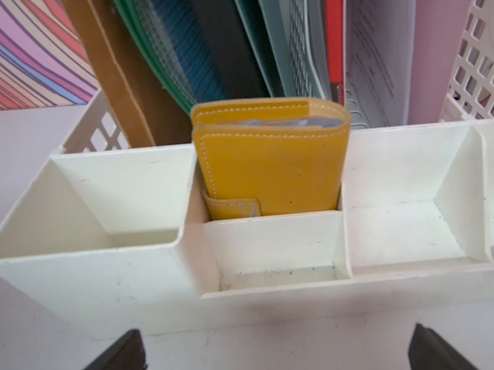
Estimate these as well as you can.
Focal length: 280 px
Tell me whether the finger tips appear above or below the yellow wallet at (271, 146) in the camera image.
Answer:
Below
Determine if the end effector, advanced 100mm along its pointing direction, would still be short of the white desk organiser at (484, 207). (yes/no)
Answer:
No
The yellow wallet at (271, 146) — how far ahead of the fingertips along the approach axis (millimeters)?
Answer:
62mm
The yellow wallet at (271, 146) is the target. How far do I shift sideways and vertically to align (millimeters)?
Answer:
6mm left, then 44mm up
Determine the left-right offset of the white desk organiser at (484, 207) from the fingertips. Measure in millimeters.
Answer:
123mm right
